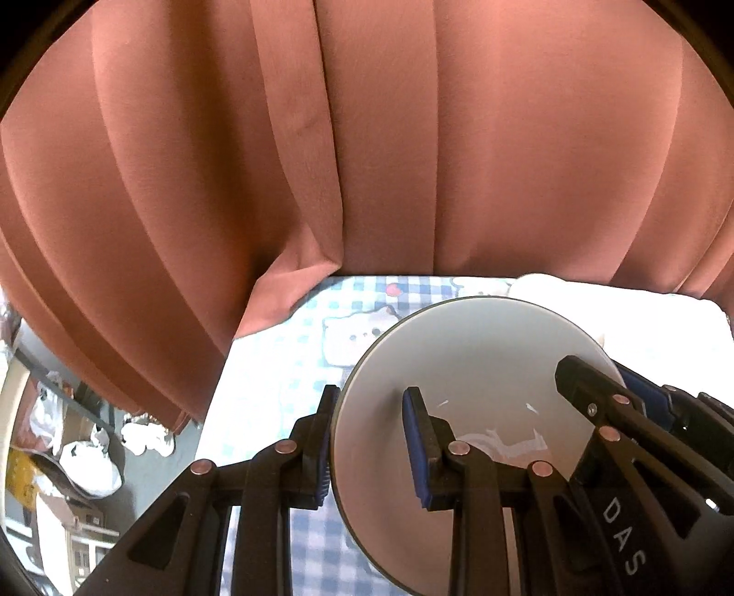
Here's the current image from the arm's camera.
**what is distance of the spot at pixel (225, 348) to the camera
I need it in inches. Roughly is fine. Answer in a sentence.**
I'd estimate 16 inches.

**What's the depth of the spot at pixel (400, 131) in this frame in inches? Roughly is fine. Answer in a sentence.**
That's 9 inches.

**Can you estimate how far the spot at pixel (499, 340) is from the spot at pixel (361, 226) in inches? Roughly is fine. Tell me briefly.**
Close to 10 inches.

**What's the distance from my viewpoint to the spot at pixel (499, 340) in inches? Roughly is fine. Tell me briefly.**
About 5 inches from the camera.

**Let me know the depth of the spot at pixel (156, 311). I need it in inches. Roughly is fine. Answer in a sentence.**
The spot at pixel (156, 311) sits about 14 inches away.

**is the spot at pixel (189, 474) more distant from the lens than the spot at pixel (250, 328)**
No.

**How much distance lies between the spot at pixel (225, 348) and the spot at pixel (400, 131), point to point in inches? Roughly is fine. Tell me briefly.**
approx 16 inches

